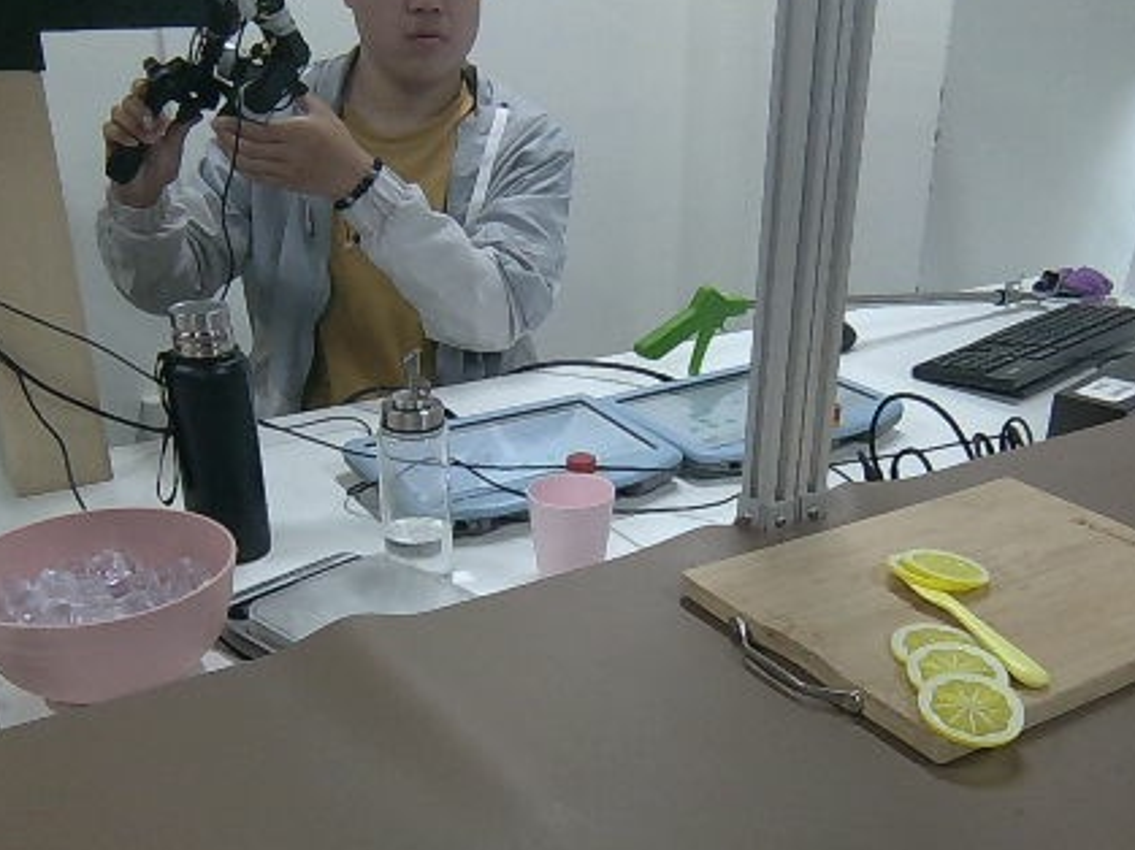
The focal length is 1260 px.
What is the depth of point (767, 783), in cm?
66.7
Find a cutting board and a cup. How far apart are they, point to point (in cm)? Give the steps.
Cutting board: at (1106, 602), depth ≈ 82.0 cm
Cup: at (570, 502), depth ≈ 109.8 cm
Gap across the image ≈ 36.3 cm
Depth gap = 109.8 - 82.0 = 27.8 cm
Distance = √(gap across the image² + depth gap²) = √(36.3² + 27.8²) = 45.7 cm
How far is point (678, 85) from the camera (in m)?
3.007
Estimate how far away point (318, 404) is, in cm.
175.3
